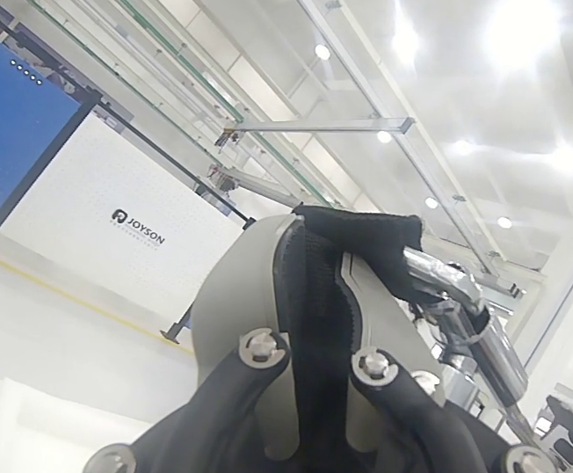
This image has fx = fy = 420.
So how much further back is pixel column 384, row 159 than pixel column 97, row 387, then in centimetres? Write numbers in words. three hundred ninety-nine centimetres
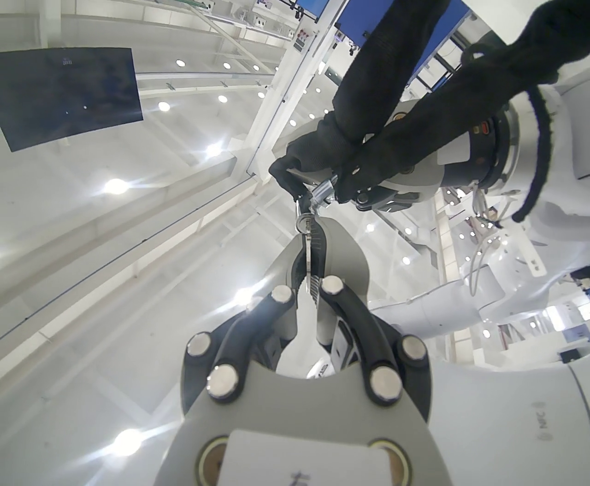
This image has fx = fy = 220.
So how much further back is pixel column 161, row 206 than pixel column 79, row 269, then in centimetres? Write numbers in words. eighty-four centimetres
